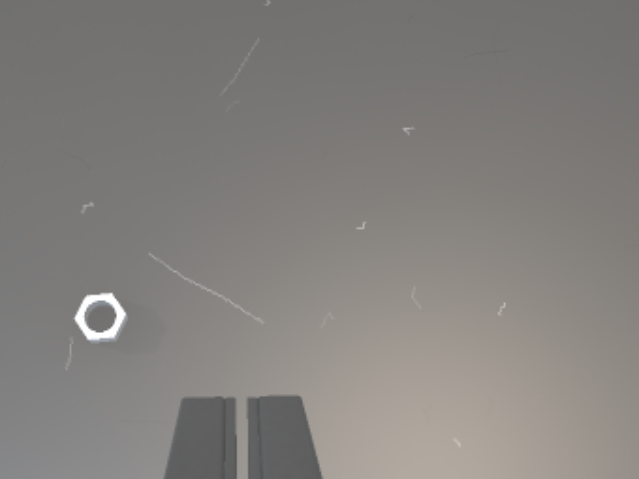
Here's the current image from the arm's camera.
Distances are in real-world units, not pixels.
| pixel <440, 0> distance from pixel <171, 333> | 0.105 m. |
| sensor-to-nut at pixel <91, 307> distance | 0.211 m. |
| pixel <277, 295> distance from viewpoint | 0.218 m. |
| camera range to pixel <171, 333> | 0.214 m. |
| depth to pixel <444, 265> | 0.223 m. |
